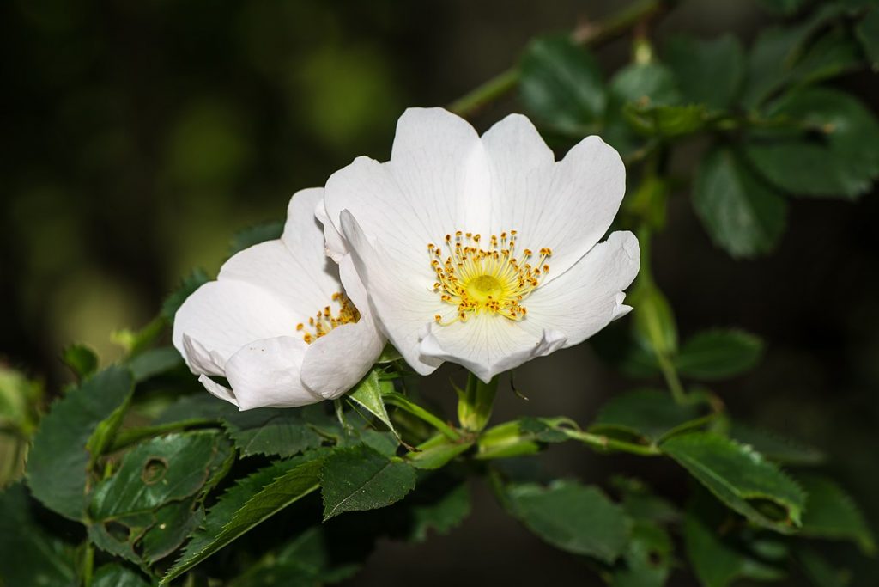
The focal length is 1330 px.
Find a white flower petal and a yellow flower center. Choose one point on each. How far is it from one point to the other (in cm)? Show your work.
White flower petal: at (415, 187), depth: about 19.8 cm
Yellow flower center: at (485, 274), depth: about 20.3 cm
Offset across the image: about 1.7 cm
Depth offset = 20.3 - 19.8 = 0.5 cm
Straight-line distance = sqrt(offset across the image^2 + depth offset^2) = sqrt(1.7^2 + 0.5^2) = 1.8 cm
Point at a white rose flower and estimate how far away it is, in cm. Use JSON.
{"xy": [483, 241], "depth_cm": 20.6}
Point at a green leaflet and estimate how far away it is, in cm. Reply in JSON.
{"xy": [75, 439], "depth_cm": 21.2}
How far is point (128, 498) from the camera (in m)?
0.20
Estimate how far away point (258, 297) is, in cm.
20.3
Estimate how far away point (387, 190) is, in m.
0.20
